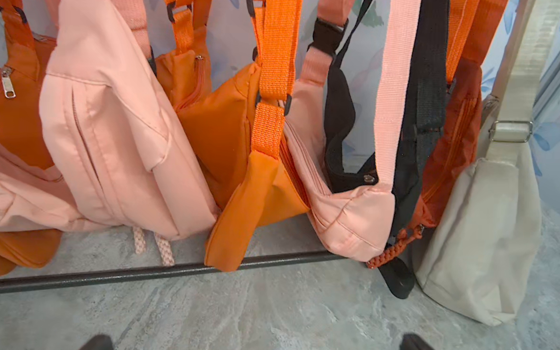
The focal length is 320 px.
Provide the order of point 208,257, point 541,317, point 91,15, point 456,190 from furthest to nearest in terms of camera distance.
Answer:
1. point 541,317
2. point 456,190
3. point 208,257
4. point 91,15

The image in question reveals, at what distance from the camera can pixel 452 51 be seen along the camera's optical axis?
12.17 inches

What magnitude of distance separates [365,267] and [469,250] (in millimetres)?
145

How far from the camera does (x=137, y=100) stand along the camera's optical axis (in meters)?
0.220

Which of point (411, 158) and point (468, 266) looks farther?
point (468, 266)

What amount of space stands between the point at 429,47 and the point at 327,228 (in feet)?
0.590

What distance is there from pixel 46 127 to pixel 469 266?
458mm

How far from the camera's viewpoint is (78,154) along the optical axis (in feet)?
0.757

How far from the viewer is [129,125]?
229mm

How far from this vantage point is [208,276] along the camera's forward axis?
421 mm

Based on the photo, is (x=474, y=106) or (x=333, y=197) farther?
(x=474, y=106)

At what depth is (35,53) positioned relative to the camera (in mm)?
315

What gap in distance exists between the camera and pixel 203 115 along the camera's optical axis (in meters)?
0.273

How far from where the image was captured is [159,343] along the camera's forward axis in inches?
13.69

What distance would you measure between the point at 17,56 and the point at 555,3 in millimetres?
512

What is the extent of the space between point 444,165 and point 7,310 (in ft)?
1.719

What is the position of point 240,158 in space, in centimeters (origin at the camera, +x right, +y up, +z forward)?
(-3.4, 1.4, 27.2)

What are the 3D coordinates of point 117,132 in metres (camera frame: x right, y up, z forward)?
(-0.123, 0.030, 0.234)

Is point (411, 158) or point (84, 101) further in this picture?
point (411, 158)

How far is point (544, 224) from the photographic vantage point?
684 millimetres

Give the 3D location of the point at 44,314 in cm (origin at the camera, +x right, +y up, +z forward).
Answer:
(-25.9, -14.3, 33.8)

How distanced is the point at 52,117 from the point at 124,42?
72mm

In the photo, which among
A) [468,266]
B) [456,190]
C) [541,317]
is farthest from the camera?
[541,317]
